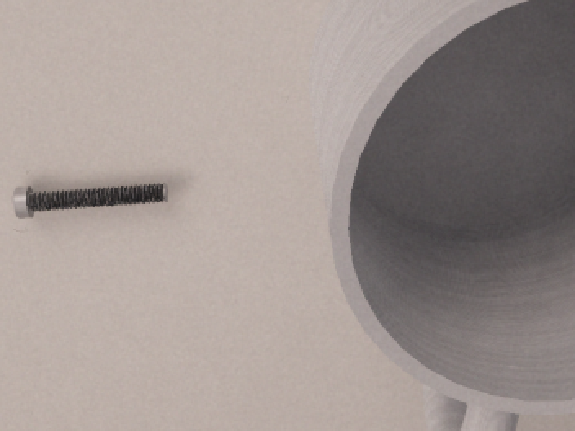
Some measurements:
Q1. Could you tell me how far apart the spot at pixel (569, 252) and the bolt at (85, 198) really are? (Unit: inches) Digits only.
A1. 4.4

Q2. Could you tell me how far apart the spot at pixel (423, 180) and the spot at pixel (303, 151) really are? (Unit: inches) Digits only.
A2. 1.2

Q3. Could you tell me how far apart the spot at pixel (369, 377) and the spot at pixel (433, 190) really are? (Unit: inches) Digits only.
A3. 2.3

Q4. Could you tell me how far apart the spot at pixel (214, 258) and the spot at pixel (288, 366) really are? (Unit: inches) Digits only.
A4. 1.5

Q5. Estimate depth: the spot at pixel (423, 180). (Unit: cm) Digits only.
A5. 23.2

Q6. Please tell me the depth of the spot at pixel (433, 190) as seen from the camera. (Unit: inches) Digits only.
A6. 9.2

